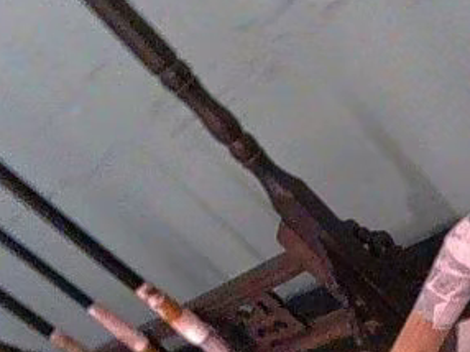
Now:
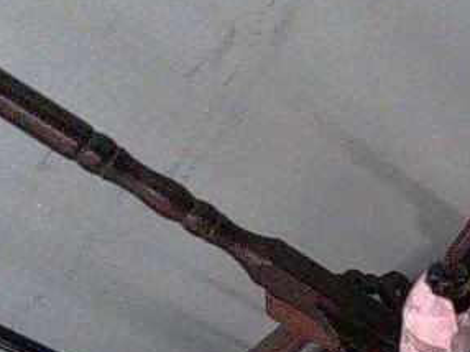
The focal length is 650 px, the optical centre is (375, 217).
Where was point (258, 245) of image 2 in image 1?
[284, 181]
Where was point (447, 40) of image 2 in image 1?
[469, 48]
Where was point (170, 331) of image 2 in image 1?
[162, 251]
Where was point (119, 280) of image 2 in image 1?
[129, 195]
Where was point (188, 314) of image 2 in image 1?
[182, 239]
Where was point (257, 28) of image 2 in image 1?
[311, 2]
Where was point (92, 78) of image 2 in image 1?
[158, 10]
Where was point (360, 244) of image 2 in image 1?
[352, 208]
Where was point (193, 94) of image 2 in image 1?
[241, 45]
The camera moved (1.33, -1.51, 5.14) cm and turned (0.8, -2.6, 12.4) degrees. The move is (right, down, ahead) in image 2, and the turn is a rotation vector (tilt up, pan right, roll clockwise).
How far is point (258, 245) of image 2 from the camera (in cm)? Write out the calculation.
Match in image 1: (284, 181)
Lens distortion: small
Without the rotation = (284, 181) rotated by (-0.8, 2.6, -12.4) degrees = (309, 207)
Shift in x = 309 - 258 = 51 px
Pixels from centre = 309 - 375 = -66 px
Depth = (focal length × move right - pixels from centre × move ahead) / shift = (650 × 1.33 - (-66) × 5.14) / 51 = (864.5 - (-339.24)) / 51 = 1203.74 / 51 = 23.6 cm
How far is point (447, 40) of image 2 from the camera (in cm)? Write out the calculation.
Match in image 1: (469, 48)
Lens distortion: small
Without the rotation = (469, 48) rotated by (-0.8, 2.6, -12.4) degrees = (461, 37)
Shift in x = 461 - 447 = 14 px
Pixels from centre = 461 - 375 = 86 px
Depth = (focal length × move right - pixels from centre × move ahead) / shift = (650 × 1.33 - 86 × 5.14) / 14 = (864.5 - 442.04) / 14 = 422.46 / 14 = 30.2 cm
